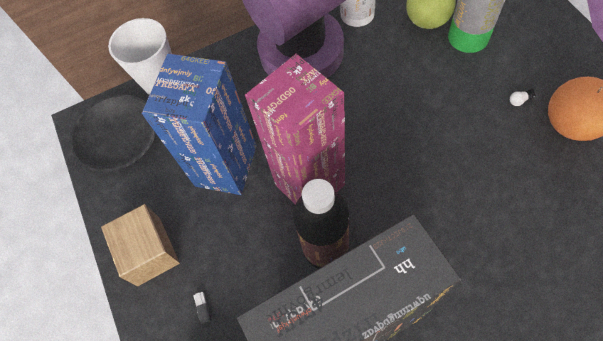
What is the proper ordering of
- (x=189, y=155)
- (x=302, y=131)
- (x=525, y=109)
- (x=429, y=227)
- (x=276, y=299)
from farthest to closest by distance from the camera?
(x=525, y=109)
(x=429, y=227)
(x=189, y=155)
(x=302, y=131)
(x=276, y=299)

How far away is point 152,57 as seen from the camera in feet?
2.10

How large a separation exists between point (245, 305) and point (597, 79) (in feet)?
1.70

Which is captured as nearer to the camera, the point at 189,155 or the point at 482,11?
the point at 189,155

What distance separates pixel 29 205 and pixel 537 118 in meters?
1.42

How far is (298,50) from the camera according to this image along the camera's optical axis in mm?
679

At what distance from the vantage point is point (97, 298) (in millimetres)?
1330

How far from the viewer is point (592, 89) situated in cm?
58.5

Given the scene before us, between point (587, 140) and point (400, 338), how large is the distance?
13.65 inches

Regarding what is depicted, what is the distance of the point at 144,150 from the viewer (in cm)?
66.3

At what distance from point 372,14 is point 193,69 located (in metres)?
0.36

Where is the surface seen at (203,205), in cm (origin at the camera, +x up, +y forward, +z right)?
(-4.7, 64.7, -13.2)

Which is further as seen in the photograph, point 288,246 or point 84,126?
point 84,126

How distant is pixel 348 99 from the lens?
69.9 centimetres

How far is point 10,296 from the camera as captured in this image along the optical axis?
4.439 ft

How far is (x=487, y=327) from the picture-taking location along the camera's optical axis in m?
0.55

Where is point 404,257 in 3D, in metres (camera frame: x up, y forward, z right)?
(-0.070, 0.389, 0.084)
